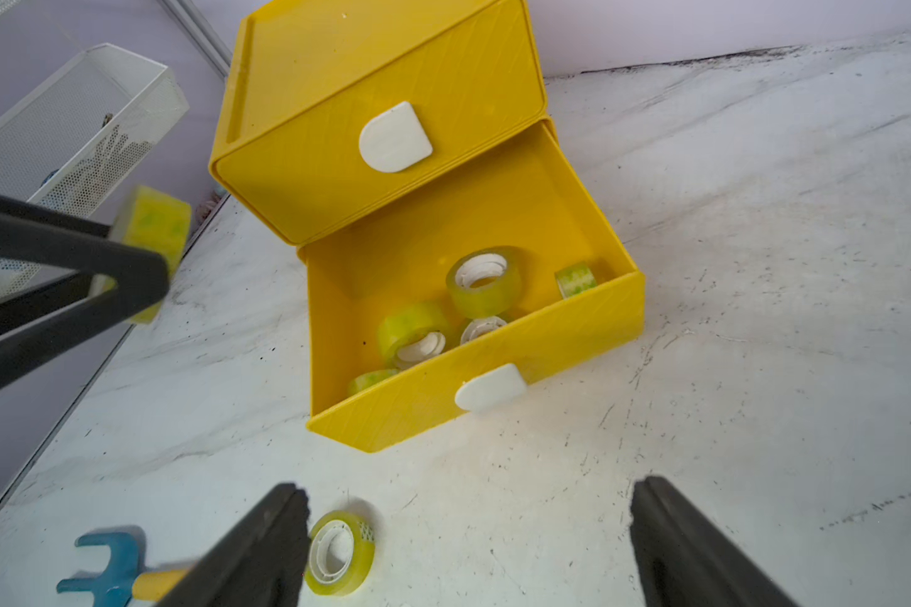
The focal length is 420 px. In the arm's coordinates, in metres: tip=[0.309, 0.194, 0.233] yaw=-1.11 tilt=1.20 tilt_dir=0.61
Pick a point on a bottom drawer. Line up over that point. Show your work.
Bottom drawer: pixel (512, 198)
Going straight down, the gripper lands at: (595, 593)
Error right in the picture ≈ -0.008 m
Error up in the picture ≈ 0.224 m
Picture right, in the arm's axes = (cos(yaw), sin(yaw)) = (cos(-1.11), sin(-1.11)) = (0.445, -0.896)
Picture up, in the arm's axes = (-sin(yaw), cos(yaw)) = (0.896, 0.445)
Move = error right · picture right + error up · picture up = -0.008 · (0.445, -0.896) + 0.224 · (0.896, 0.445) = (0.197, 0.107) m
New position = tip + move = (0.309, 0.194) + (0.197, 0.107) = (0.506, 0.301) m
Length of the move = √(0.197² + 0.107²) = 0.224 m
Lined up before moving (within 0.02 m)? 0.224 ≥ 0.02, so no
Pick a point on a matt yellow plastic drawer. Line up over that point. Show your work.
Matt yellow plastic drawer: pixel (386, 145)
Going straight down, the gripper lands at: (595, 593)
Error right in the picture ≈ -0.057 m
Error up in the picture ≈ 0.178 m
Picture right, in the arm's axes = (cos(yaw), sin(yaw)) = (cos(-1.11), sin(-1.11)) = (0.445, -0.896)
Picture up, in the arm's axes = (-sin(yaw), cos(yaw)) = (0.896, 0.445)
Move = error right · picture right + error up · picture up = -0.057 · (0.445, -0.896) + 0.178 · (0.896, 0.445) = (0.134, 0.130) m
New position = tip + move = (0.309, 0.194) + (0.134, 0.130) = (0.443, 0.324) m
Length of the move = √(0.134² + 0.130²) = 0.187 m
Lined up before moving (within 0.02 m)? 0.187 ≥ 0.02, so no
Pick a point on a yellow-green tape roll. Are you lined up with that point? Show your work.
Yellow-green tape roll: pixel (340, 538)
Going straight down, the gripper lands at: (595, 593)
Error right in the picture ≈ -0.181 m
Error up in the picture ≈ 0.034 m
Picture right, in the arm's axes = (cos(yaw), sin(yaw)) = (cos(-1.11), sin(-1.11)) = (0.445, -0.896)
Picture up, in the arm's axes = (-sin(yaw), cos(yaw)) = (0.896, 0.445)
Move = error right · picture right + error up · picture up = -0.181 · (0.445, -0.896) + 0.034 · (0.896, 0.445) = (-0.050, 0.177) m
New position = tip + move = (0.309, 0.194) + (-0.050, 0.177) = (0.259, 0.371) m
Length of the move = √((-0.050)² + 0.177²) = 0.184 m
Lined up (within 0.02 m)? 0.184 ≥ 0.02, so no
